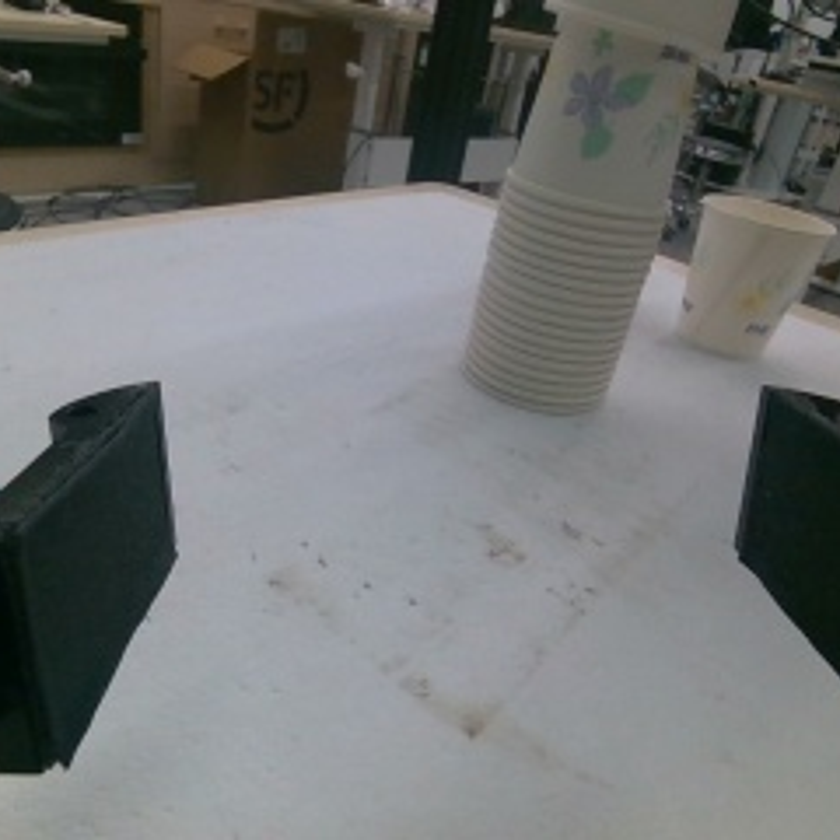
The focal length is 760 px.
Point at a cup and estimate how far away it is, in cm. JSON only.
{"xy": [761, 239], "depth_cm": 41.0}
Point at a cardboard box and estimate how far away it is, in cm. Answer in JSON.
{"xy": [267, 68], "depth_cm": 248.2}
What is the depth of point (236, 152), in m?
2.607
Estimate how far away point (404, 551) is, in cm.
24.5
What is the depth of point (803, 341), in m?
0.505
